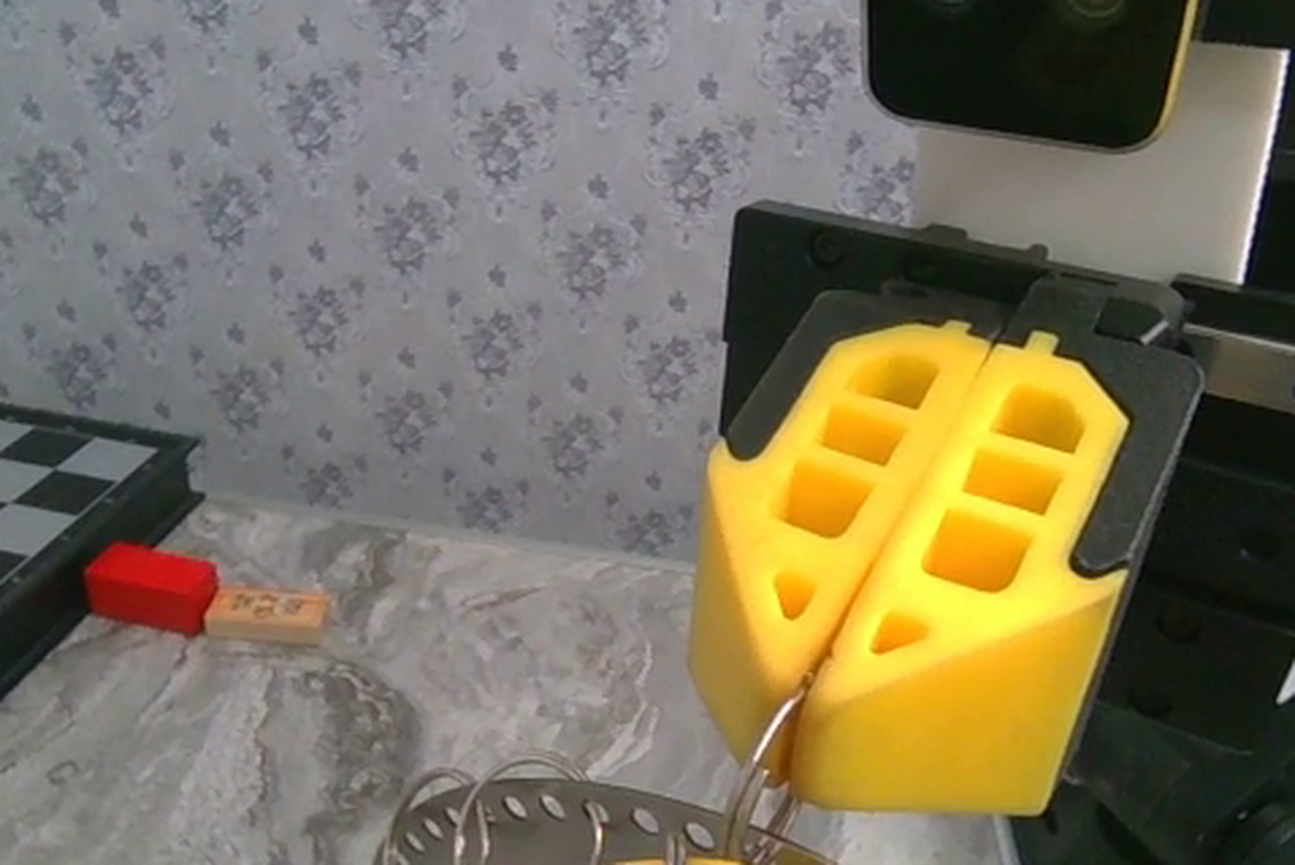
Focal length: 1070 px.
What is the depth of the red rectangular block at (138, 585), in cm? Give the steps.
Physical size ~ 6.8 cm
Edge pixels: (85, 574), (212, 601)
Apparent size = sqrt((212 - 85)**2 + (601 - 574)**2) = 130 px
Distance = focal length * physical size / apparent size = 1070 * 6.8 / 130 = 56.0 cm
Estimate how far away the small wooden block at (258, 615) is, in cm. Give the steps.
Physical size ~ 6.1 cm
Edge pixels: (210, 612), (326, 620)
Apparent size = sqrt((326 - 210)**2 + (620 - 612)**2) = 116 px
Distance = focal length * physical size / apparent size = 1070 * 6.1 / 116 = 56.3 cm
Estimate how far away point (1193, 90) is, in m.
0.142
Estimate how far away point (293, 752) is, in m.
0.509
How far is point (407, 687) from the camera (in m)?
0.556
